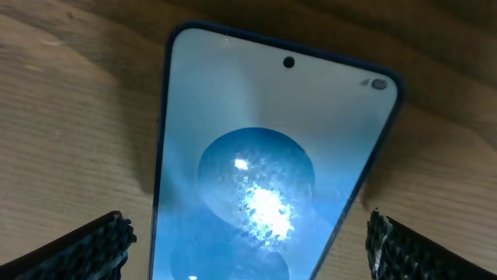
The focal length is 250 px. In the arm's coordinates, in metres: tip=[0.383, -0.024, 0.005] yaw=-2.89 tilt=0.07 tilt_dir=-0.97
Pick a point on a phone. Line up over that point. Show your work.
Phone: at (264, 155)
Where the gripper would land: (248, 217)
Error right in the image ≈ 0.005 m
Error up in the image ≈ 0.029 m
Image right, in the arm's axes = (cos(yaw), sin(yaw)) = (cos(-2.89), sin(-2.89)) = (-0.969, -0.249)
Image up, in the arm's axes = (-sin(yaw), cos(yaw)) = (0.249, -0.969)
Move = error right · image right + error up · image up = 0.005 · (-0.969, -0.249) + 0.029 · (0.249, -0.969) = (0.002, -0.029) m
Goal = tip + move = (0.383, -0.024) + (0.002, -0.029) = (0.385, -0.053) m
Distance to move = √(0.002² + (-0.029)²) = 0.029 m
Lined up before the move (within 0.02 m)? 0.029 ≥ 0.02, so no
